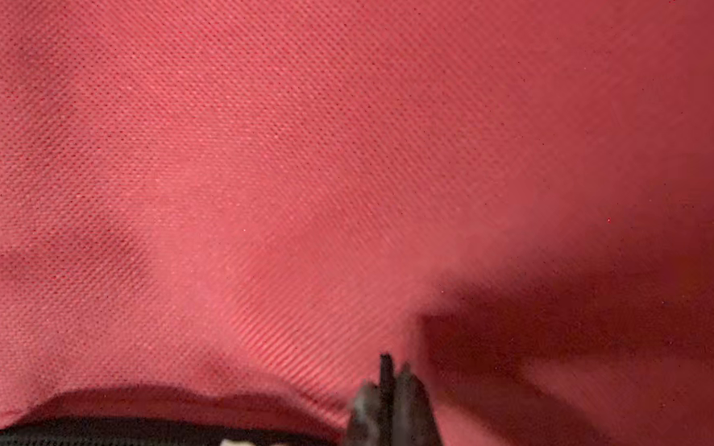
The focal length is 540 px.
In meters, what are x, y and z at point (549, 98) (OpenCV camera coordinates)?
(0.035, -0.021, 0.094)

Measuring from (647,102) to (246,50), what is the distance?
74 millimetres

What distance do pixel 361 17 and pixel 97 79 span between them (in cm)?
6.0

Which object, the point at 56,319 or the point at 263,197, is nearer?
the point at 263,197

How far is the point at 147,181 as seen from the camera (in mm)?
116

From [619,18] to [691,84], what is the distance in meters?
0.016

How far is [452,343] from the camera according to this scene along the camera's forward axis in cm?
10.8

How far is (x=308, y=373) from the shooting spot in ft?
0.375

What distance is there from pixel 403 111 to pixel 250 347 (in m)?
0.055

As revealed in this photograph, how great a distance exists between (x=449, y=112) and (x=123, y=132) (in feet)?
0.224

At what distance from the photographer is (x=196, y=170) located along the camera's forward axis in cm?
11.2

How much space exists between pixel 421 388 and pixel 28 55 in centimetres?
10.3

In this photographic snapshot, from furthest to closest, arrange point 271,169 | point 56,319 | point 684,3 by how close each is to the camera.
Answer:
point 56,319
point 271,169
point 684,3

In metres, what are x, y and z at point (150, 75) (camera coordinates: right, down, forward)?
(-0.042, -0.029, 0.110)

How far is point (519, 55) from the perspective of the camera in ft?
0.306

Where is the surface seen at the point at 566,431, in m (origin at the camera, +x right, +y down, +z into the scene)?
(0.042, 0.037, 0.114)

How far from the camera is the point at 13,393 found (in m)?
0.140

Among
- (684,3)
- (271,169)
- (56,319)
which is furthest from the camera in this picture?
(56,319)

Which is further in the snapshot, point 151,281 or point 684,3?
point 151,281

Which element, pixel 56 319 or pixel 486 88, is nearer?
pixel 486 88

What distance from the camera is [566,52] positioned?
9.1 cm

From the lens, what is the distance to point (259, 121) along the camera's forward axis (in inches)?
4.12

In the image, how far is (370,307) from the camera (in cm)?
10.8
